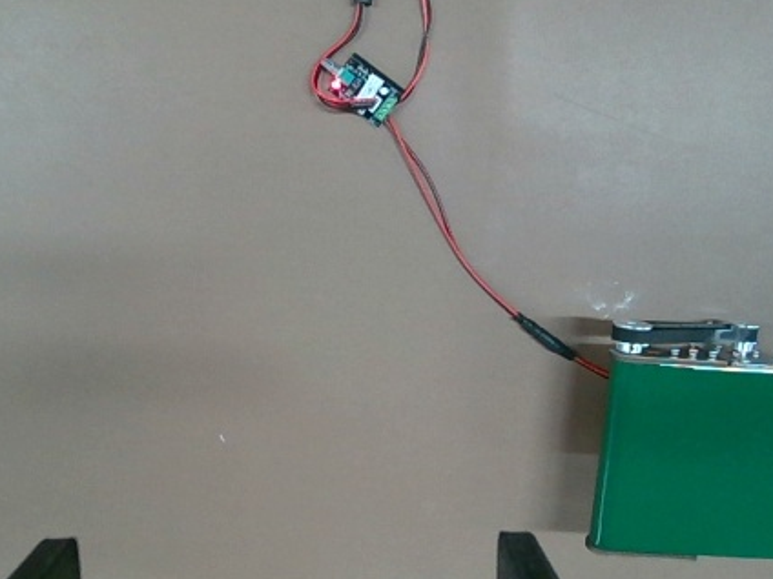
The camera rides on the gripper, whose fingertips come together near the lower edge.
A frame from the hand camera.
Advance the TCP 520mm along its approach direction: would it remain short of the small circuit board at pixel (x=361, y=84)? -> No
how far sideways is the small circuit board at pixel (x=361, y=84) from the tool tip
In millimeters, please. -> 28mm right.
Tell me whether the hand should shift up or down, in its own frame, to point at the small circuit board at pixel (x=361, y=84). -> Up.
